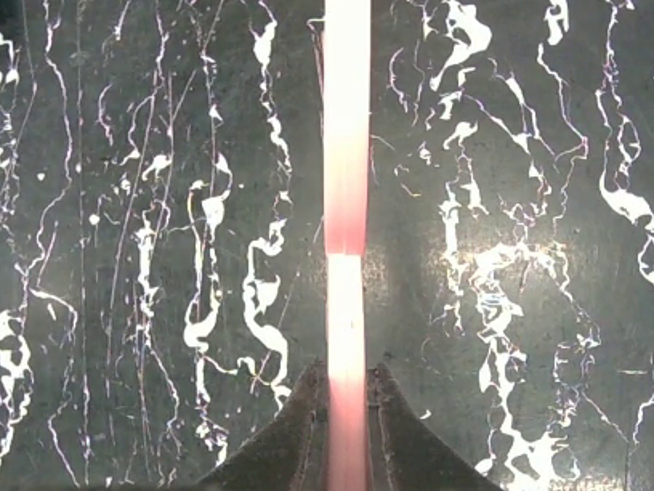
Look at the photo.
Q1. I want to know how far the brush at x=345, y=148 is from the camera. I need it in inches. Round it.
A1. 5 inches.

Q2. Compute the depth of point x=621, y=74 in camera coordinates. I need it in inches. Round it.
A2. 14 inches.

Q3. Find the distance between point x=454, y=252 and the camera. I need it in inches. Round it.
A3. 14 inches.

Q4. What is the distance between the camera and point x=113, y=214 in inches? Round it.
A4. 16 inches.

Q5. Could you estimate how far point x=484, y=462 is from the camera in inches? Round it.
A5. 14 inches.

